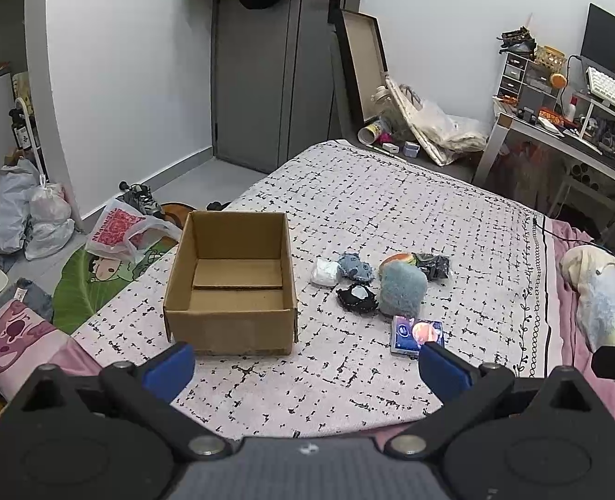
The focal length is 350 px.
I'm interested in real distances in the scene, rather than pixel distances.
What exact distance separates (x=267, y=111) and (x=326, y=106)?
0.321 metres

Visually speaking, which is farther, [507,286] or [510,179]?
[510,179]

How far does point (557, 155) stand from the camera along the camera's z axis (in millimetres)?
930

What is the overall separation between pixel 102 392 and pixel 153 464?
4.0 centimetres

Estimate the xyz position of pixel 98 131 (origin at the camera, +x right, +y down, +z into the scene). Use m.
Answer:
(-0.842, -0.488, 1.145)

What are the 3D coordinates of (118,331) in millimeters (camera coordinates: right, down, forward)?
(-257, 109, 409)

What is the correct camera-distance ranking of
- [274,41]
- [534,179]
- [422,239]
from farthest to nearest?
[274,41], [534,179], [422,239]

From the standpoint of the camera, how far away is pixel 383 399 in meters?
0.364

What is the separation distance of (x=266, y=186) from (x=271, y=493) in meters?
0.720

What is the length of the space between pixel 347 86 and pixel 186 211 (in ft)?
2.791

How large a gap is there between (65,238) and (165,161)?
0.636m

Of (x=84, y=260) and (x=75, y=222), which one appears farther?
(x=75, y=222)

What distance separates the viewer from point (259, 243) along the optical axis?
53.6 centimetres

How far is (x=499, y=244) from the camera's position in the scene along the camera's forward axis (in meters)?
0.632

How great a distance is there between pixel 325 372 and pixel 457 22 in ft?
4.124

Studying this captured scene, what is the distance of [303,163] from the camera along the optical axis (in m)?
0.841

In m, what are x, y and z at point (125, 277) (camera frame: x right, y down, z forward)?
(-0.634, 0.091, 1.077)

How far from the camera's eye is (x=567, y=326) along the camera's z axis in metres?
0.459

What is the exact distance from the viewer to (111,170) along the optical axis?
1286mm

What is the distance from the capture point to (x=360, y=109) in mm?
1030

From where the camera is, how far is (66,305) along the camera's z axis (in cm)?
94.2

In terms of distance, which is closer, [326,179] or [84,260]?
[326,179]

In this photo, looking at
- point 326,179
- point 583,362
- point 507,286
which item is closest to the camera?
point 583,362
